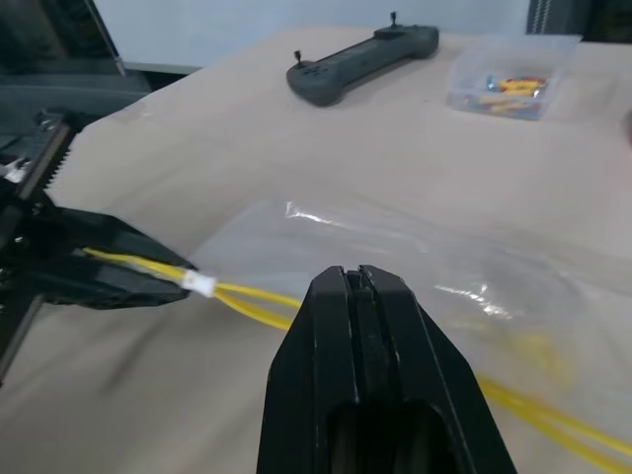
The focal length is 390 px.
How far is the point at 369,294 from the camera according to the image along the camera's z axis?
0.07m

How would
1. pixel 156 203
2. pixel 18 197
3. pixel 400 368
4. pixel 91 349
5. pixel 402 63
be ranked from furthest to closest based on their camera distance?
pixel 402 63
pixel 156 203
pixel 91 349
pixel 18 197
pixel 400 368

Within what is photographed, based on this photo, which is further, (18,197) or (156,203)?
(156,203)

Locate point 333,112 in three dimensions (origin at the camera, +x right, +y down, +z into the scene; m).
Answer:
(0.025, -0.149, 0.450)

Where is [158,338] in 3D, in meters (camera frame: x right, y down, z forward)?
(-0.097, 0.062, 0.245)

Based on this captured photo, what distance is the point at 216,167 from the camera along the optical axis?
39.9 cm

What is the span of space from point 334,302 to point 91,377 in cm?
22.7

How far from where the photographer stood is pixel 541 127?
0.36 meters

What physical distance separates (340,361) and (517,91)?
41.6 centimetres

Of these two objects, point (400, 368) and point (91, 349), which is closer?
point (400, 368)

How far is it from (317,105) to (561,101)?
259 mm

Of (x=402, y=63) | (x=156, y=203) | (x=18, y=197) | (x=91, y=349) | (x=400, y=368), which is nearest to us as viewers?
(x=400, y=368)

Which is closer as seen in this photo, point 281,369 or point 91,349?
point 281,369

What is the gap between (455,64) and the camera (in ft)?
1.58

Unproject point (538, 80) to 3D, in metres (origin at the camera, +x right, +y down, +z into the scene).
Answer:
(0.234, -0.166, 0.395)

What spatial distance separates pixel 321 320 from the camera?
0.07 meters

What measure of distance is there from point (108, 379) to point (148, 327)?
38 mm

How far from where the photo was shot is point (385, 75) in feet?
1.65

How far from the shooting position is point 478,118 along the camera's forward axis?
0.39 meters

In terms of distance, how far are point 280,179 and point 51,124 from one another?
0.21 metres

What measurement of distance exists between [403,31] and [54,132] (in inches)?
17.76

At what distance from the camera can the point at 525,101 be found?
365mm

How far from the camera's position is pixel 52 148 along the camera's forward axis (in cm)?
16.2
